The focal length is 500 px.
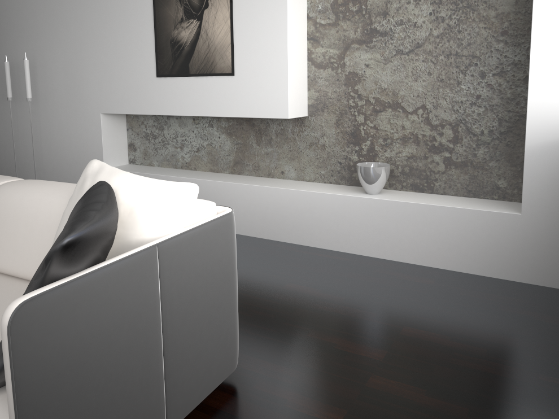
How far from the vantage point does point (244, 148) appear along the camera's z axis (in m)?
3.89

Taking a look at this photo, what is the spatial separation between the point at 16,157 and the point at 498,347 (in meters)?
4.65

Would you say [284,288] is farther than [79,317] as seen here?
Yes

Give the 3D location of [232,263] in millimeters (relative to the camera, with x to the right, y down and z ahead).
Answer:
(-168, 194, 1826)

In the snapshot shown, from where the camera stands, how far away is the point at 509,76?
2835 millimetres

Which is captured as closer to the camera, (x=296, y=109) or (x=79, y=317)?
(x=79, y=317)

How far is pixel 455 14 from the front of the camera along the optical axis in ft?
9.49

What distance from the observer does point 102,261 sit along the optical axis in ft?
4.50

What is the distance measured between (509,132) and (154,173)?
2664mm

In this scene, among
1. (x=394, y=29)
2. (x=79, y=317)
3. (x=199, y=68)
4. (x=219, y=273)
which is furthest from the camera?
(x=199, y=68)

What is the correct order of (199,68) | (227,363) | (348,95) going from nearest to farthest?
(227,363) → (348,95) → (199,68)

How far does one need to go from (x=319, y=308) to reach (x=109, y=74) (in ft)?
9.03

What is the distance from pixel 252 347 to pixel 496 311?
1199mm

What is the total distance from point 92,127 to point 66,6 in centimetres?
108

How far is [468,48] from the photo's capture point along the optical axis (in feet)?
9.53

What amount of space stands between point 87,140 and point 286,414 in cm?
338

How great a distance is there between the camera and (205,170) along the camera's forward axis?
413cm

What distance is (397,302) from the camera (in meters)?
2.59

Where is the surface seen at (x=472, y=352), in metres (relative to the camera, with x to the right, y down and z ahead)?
(0.80, 0.59, 2.14)

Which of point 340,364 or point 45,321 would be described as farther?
point 340,364

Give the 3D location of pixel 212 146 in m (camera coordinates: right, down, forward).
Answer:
(-0.55, -0.51, 4.05)

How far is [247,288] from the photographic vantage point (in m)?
2.79

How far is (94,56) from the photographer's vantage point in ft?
13.5
